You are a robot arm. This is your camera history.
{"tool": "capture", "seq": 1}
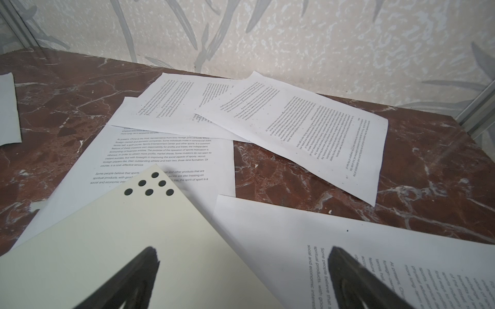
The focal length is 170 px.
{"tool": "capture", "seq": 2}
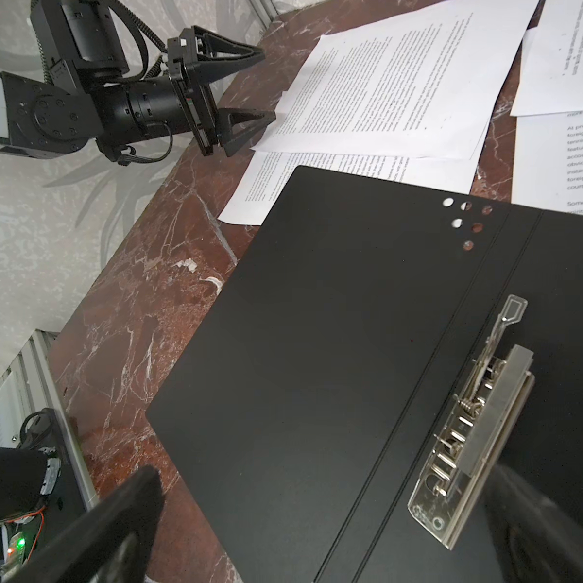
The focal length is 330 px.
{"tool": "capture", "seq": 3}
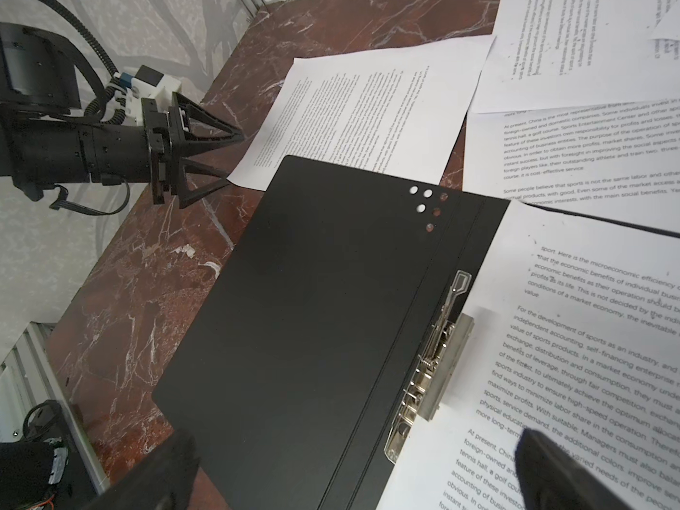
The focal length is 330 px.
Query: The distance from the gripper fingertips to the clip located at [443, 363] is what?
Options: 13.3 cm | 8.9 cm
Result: 13.3 cm
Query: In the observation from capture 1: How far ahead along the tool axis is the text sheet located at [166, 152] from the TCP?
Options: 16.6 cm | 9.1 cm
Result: 16.6 cm
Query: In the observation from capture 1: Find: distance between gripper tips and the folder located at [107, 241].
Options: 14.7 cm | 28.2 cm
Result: 14.7 cm
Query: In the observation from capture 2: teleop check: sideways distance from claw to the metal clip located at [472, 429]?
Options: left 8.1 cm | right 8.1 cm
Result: right 8.1 cm
